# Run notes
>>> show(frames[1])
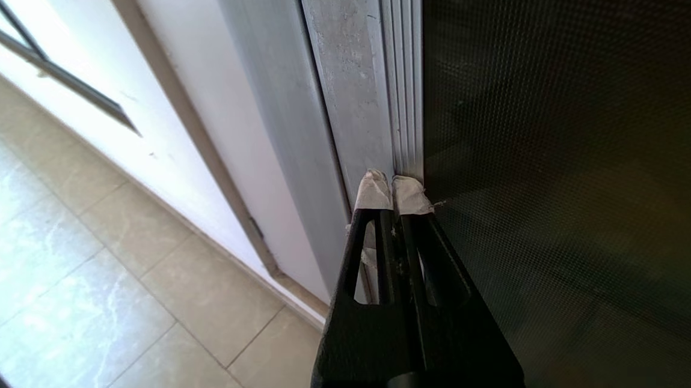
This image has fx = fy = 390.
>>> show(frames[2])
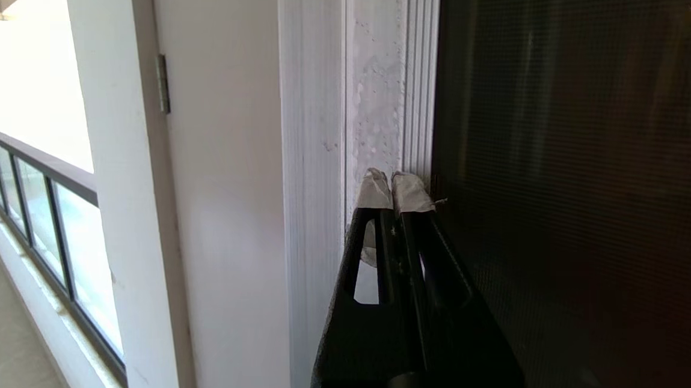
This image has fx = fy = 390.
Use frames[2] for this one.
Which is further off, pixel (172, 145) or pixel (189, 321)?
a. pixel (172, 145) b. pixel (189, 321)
b
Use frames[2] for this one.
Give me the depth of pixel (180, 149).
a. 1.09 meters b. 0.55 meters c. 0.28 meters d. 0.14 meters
b
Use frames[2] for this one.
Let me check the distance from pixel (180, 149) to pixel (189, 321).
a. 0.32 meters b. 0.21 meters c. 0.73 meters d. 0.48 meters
a
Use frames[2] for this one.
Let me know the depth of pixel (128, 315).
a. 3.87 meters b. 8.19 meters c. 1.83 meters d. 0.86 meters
d
